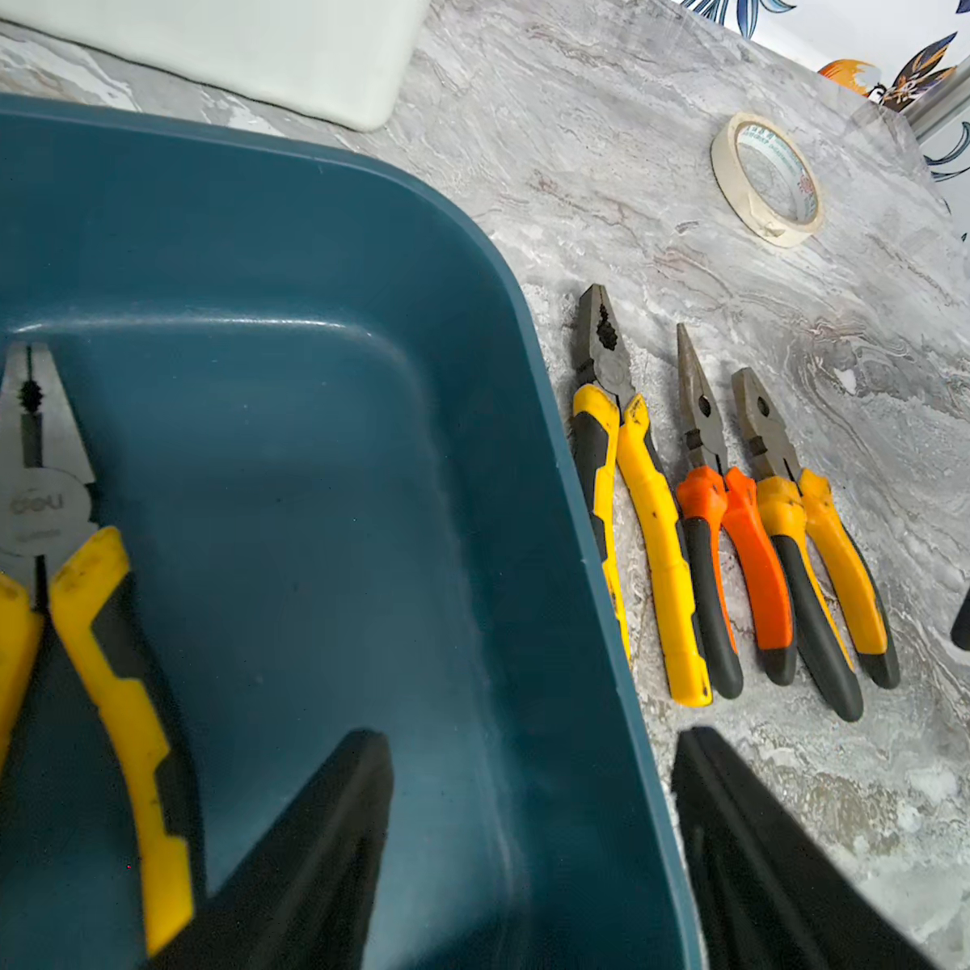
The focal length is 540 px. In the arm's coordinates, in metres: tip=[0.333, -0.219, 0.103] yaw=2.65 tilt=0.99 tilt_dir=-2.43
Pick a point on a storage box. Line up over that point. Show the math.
Storage box: pixel (356, 252)
Spot straight below the gripper: (402, 746)
Gap right in the image: about -0.038 m
Gap up in the image: about 0.134 m
Image right, in the arm's axes = (cos(yaw), sin(yaw)) = (cos(2.65), sin(2.65)) = (-0.882, 0.472)
Image up, in the arm's axes = (-sin(yaw), cos(yaw)) = (-0.472, -0.882)
Move = gap right * image right + gap up * image up = -0.038 * (-0.882, 0.472) + 0.134 * (-0.472, -0.882) = (-0.030, -0.136) m
Goal = tip + move = (0.333, -0.219) + (-0.030, -0.136) = (0.303, -0.355) m
Distance to move = sqrt((-0.030)^2 + (-0.136)^2) = 0.139 m
Lined up before the move (within 0.02 m)? 0.139 >= 0.02, so no
